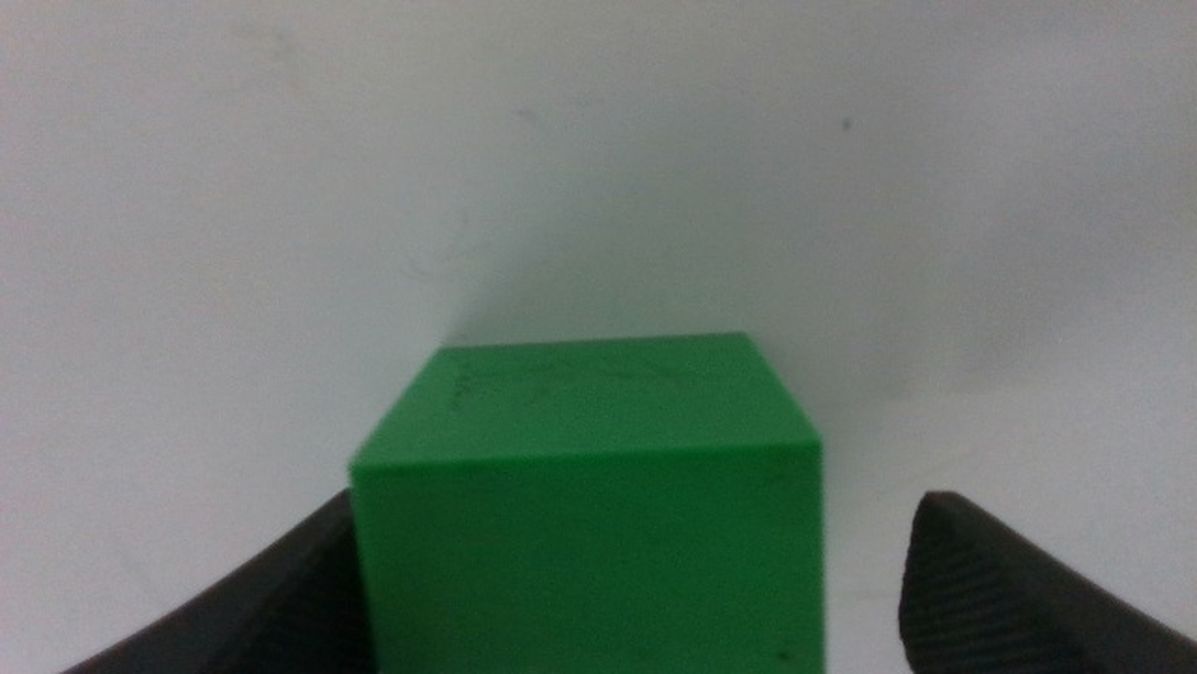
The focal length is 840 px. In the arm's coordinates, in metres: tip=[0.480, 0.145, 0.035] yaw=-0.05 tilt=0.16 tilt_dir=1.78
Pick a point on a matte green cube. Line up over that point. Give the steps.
Matte green cube: pixel (588, 502)
Spot straight below the gripper: (646, 560)
Gap right in the image ~ -0.007 m
Gap up in the image ~ 0.018 m
Image right, in the arm's axes = (cos(yaw), sin(yaw)) = (cos(-0.05), sin(-0.05)) = (0.999, -0.050)
Image up, in the arm's axes = (-sin(yaw), cos(yaw)) = (0.050, 0.999)
Move = gap right * image right + gap up * image up = -0.007 * (0.999, -0.050) + 0.018 * (0.050, 0.999) = (-0.006, 0.018) m
Goal = tip + move = (0.480, 0.145) + (-0.006, 0.018) = (0.474, 0.163) m
Distance to move = sqrt((-0.006)**2 + 0.018**2) = 0.019 m
Lined up already (within 0.02 m)? 0.019 < 0.02, so yes
